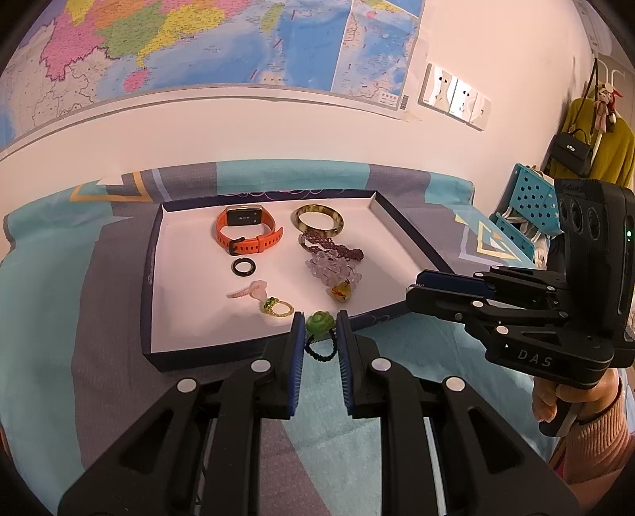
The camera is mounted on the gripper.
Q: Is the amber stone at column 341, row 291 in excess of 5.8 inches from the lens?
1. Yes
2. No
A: 1
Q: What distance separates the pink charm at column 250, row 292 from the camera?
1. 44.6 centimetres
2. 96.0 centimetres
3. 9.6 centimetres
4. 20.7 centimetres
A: 4
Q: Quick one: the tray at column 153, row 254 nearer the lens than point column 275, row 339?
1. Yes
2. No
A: 2
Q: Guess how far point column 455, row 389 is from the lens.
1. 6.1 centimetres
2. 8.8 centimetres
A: 1
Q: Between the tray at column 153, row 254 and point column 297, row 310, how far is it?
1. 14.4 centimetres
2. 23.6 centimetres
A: 1
